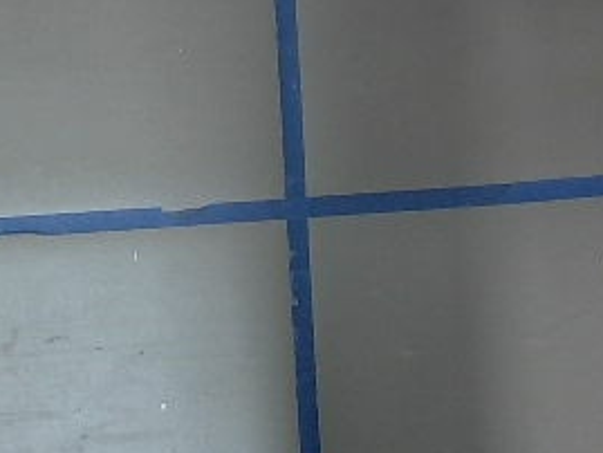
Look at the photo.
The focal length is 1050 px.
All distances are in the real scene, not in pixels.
Point (198, 88) from point (184, 81), distance? Reply in plain English.
=> Around 0.7 cm.
Quick one: depth of point (184, 81)? Reply in plain English.
=> 48.9 cm, roughly.
How far away does point (332, 111) sit from the point where this was shot? Reply in plain English.
=> The depth is 49.4 cm.
Is the camera more than 40 cm away from point (290, 45)?
=> yes
